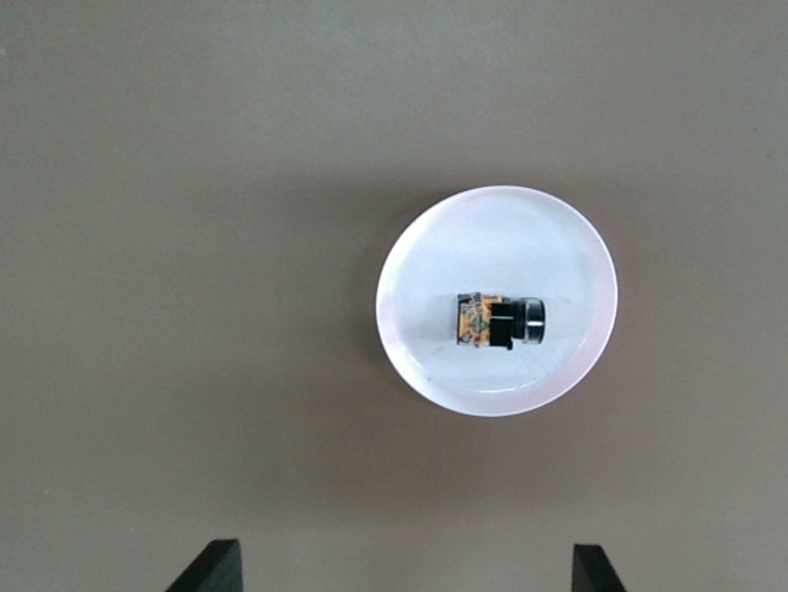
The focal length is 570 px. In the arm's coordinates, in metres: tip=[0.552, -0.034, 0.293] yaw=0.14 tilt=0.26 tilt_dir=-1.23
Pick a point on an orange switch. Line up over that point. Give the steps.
Orange switch: at (495, 321)
Going straight down, the gripper lands at: (410, 294)
Offset right in the image ≈ 0.061 m
Offset up in the image ≈ -0.014 m
Image right, in the arm's axes = (cos(yaw), sin(yaw)) = (cos(0.14), sin(0.14)) = (0.990, 0.140)
Image up, in the arm's axes = (-sin(yaw), cos(yaw)) = (-0.140, 0.990)
Move = offset right × image right + offset up × image up = 0.061 × (0.990, 0.140) + (-0.014) × (-0.140, 0.990) = (0.062, -0.005) m
Goal = tip + move = (0.552, -0.034) + (0.062, -0.005) = (0.614, -0.039) m
Length of the move = √(0.062² + (-0.005)²) = 0.062 m
Lined up before the move (within 0.02 m)? 0.062 ≥ 0.02, so no
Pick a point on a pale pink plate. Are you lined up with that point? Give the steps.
Pale pink plate: at (490, 234)
Going straight down, the gripper lands at: (410, 294)
Offset right in the image ≈ 0.060 m
Offset up in the image ≈ 0.044 m
Image right, in the arm's axes = (cos(yaw), sin(yaw)) = (cos(0.14), sin(0.14)) = (0.990, 0.140)
Image up, in the arm's axes = (-sin(yaw), cos(yaw)) = (-0.140, 0.990)
Move = offset right × image right + offset up × image up = 0.060 × (0.990, 0.140) + 0.044 × (-0.140, 0.990) = (0.053, 0.052) m
Goal = tip + move = (0.552, -0.034) + (0.053, 0.052) = (0.605, 0.018) m
Length of the move = √(0.053² + 0.052²) = 0.074 m
Lined up (within 0.02 m)? 0.074 ≥ 0.02, so no
